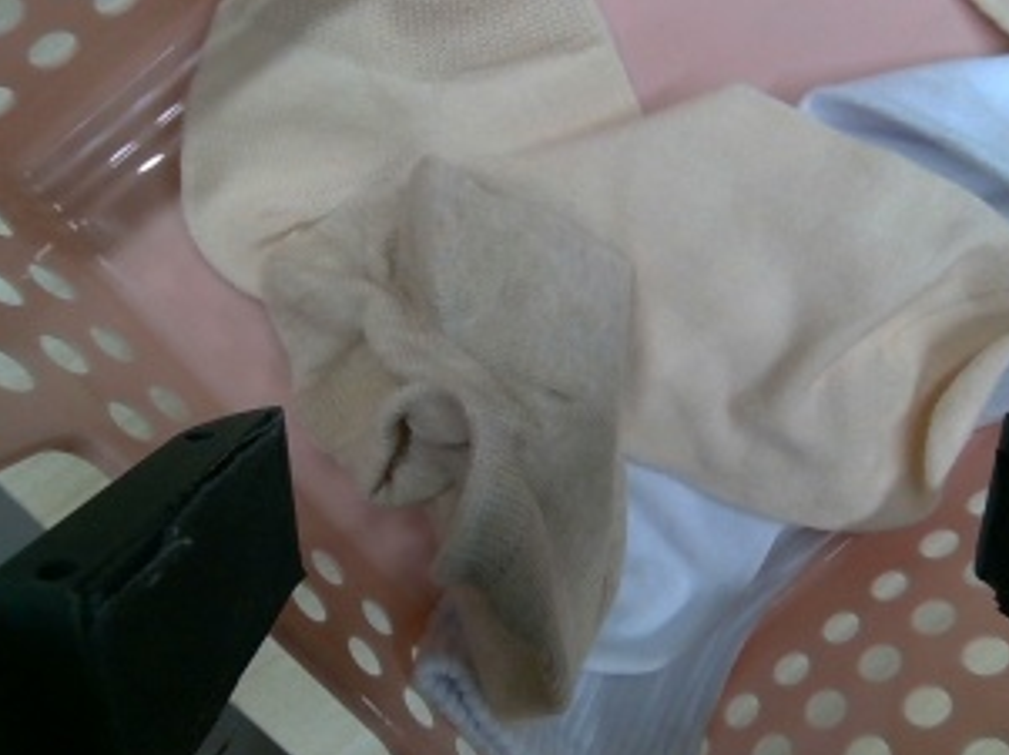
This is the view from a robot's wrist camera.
Query: To tow the pink perforated basket at <58, 337> closer to the centre of the photo, which side of it should the rope be tied to, right or left?
Result: right
Query: If someone accidentally deleted half the image and the part of the pink perforated basket at <58, 337> survived, which half went, right or left?
Result: right
